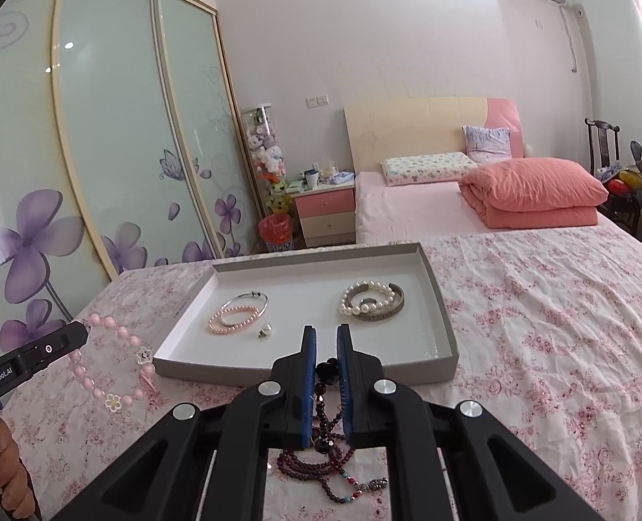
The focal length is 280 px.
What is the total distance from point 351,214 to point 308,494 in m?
1.957

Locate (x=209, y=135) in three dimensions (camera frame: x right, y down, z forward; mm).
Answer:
(-776, -867, 1681)

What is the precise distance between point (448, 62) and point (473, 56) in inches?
10.00

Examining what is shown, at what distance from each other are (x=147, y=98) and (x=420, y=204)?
1.594 meters

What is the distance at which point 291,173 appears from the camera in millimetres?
2278

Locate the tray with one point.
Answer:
[297, 340]

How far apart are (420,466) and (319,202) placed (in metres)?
2.027

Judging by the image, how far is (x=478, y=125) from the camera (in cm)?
177.7

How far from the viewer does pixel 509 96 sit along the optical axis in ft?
5.408

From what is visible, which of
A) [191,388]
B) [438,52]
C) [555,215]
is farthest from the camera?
[438,52]

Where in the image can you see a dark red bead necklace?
[323, 458]

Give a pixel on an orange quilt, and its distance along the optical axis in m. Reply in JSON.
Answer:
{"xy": [535, 191], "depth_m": 0.878}

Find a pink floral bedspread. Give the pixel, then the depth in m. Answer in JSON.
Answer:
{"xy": [553, 332], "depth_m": 0.210}

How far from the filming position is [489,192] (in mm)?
982

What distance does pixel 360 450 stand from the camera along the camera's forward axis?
17.4 centimetres

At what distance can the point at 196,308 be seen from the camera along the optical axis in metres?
0.378

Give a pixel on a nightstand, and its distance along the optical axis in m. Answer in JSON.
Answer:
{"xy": [325, 209], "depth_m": 2.035}

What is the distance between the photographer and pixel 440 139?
1897 millimetres

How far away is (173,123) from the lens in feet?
4.304

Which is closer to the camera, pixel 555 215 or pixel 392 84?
pixel 555 215

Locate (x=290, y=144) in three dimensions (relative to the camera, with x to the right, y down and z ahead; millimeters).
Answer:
(-257, -959, 2165)

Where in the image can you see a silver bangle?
[237,316]

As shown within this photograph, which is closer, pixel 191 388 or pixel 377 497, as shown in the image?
pixel 377 497
